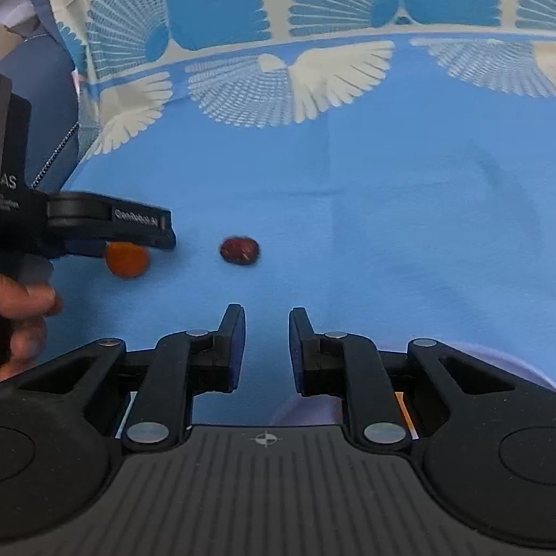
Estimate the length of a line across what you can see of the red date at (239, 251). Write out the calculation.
Physical size ≈ 3.2 cm
Edges: (219, 251), (259, 251)
Apparent size = 259 - 219 = 40 px
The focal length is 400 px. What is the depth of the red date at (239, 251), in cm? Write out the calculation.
Depth = focal length * physical size / apparent size = 400 * 3.2 / 40 = 32.0 cm
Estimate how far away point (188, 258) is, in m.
0.334
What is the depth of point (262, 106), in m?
0.448
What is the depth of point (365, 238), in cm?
29.5
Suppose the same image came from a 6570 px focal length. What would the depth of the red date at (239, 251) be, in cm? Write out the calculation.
Depth = focal length * physical size / apparent size = 6570 * 3.2 / 40 = 525.6 cm
